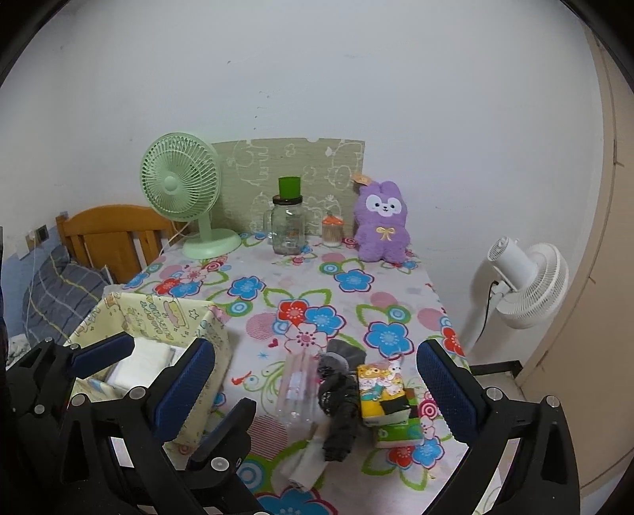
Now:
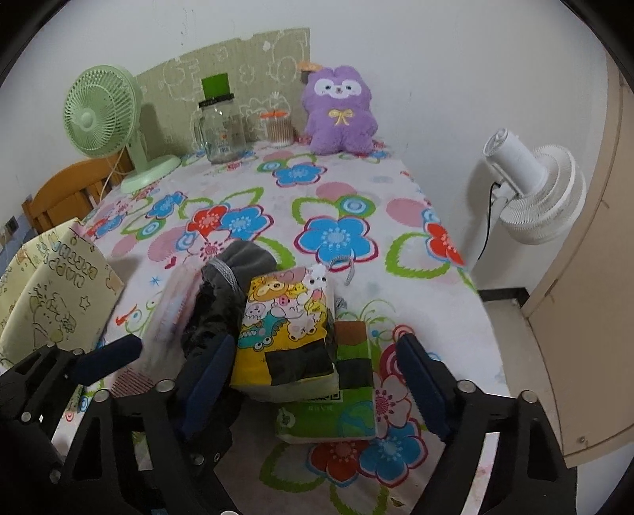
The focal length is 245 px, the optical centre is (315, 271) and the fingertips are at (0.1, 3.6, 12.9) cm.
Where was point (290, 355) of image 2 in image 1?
[390, 402]
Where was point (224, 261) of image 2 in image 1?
[337, 353]
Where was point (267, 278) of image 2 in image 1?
[368, 366]
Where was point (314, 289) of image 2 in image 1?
[396, 373]
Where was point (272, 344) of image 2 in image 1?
[381, 398]
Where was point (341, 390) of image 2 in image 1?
[407, 419]
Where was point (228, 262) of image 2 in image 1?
[340, 354]
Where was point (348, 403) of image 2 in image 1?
[410, 425]
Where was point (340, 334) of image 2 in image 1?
[407, 394]
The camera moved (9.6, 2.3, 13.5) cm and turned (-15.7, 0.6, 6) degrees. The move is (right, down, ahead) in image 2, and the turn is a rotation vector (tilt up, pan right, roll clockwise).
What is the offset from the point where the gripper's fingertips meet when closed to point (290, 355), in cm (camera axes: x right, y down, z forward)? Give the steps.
In image 1: (390, 402)
Lens distortion: too large to triangulate
Depth ≈ 10.6 cm
Right of the camera ≈ -1.1 cm
Down from the camera ≈ 3.8 cm
Offset = (right, down, depth) − fingertips = (-1.1, 3.8, 10.6) − (0.1, 3.6, 12.9) = (-1.2, 0.2, -2.3) cm
Between the fingers? yes
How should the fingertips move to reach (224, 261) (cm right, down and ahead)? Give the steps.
In image 1: (337, 353)
Lens distortion: small
Corrected for the turn = (337, 353) rotated by (15.7, -0.6, -6) degrees = (338, 281)
Shift in x = 338 − 224 = 114 px
Pixels from centre = 338 − 315 = 23 px
Depth = (focal length × move right − pixels from centre × move ahead) ÷ shift = (245 × 9.6 − 23 × 13.5) ÷ 114 = (2352 − 310.5) ÷ 114 = 2041.5 ÷ 114 = 17.9 cm
Right of the camera ≈ -7.0 cm
Down from the camera ≈ -0.8 cm
Offset = (right, down, depth) − fingertips = (-7.0, -0.8, 17.9) − (0.1, 3.6, 12.9) = (-7.1, -4.4, 5.0) cm
Between the fingers? no
